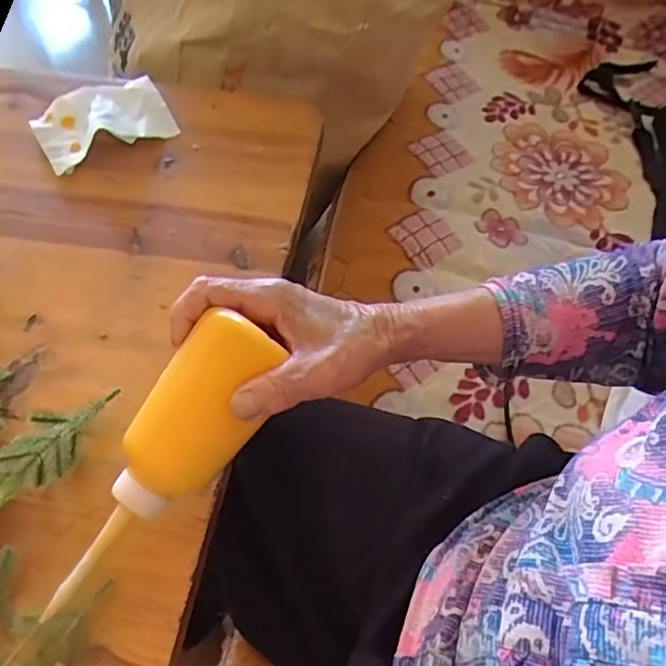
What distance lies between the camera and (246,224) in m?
0.470

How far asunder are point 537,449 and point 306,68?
445mm

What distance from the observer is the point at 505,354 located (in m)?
0.370

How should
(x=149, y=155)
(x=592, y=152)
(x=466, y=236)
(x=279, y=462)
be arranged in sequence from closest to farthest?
(x=279, y=462), (x=149, y=155), (x=466, y=236), (x=592, y=152)

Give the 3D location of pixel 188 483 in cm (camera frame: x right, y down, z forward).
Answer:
(-7.6, 7.9, 30.6)

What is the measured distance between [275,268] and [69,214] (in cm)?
18.3

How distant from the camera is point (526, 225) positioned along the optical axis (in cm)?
71.4

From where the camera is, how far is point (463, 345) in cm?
35.9

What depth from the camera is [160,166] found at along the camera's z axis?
509 millimetres

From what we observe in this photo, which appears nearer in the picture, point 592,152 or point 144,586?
point 144,586

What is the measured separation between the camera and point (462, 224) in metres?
0.695

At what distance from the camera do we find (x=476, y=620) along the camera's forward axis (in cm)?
30.0

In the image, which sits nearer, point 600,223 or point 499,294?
point 499,294

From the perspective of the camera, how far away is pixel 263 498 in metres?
0.455

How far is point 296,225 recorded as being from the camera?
1.563ft

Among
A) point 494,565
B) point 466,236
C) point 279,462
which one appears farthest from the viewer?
point 466,236

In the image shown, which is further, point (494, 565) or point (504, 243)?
point (504, 243)

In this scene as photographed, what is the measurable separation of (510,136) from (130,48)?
49.5cm

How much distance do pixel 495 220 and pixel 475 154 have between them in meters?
0.108

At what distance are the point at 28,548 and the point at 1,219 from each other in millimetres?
272

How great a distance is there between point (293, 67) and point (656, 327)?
1.474 feet

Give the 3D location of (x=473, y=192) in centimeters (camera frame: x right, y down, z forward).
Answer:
(17.6, -17.6, 72.5)

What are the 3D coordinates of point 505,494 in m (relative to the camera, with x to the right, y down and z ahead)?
(0.123, 0.116, 0.415)
